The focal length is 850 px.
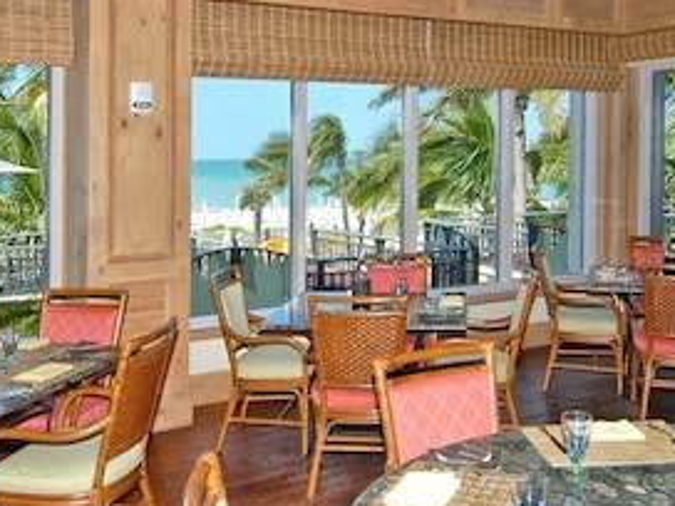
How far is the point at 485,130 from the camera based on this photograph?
23.2 feet

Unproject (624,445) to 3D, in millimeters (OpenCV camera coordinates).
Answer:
(772, 513, 2307)

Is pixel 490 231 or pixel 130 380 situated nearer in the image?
pixel 130 380

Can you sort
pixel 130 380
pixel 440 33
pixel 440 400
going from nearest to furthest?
pixel 440 400 < pixel 130 380 < pixel 440 33

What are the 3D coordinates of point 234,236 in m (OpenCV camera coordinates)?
(-0.75, -0.13, 6.25)

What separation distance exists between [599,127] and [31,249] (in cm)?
472

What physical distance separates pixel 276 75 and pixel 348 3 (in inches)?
27.5

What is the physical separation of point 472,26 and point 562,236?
215cm

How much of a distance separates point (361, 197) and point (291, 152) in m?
0.76

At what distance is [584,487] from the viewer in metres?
2.04

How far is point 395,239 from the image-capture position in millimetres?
6760

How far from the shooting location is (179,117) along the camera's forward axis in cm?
523

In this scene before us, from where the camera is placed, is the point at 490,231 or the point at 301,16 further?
the point at 490,231

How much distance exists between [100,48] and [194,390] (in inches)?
88.5

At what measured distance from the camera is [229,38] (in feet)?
18.0

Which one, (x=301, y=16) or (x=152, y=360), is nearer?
(x=152, y=360)

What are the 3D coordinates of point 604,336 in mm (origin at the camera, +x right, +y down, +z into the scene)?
(1779, 545, 5663)

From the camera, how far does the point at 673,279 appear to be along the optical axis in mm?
4835

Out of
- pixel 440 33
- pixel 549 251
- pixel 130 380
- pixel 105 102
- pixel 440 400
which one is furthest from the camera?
pixel 549 251

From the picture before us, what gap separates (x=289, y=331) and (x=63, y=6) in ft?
7.72

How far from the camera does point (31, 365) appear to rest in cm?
352

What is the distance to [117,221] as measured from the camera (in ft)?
16.7

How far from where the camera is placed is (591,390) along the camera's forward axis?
5.85 metres
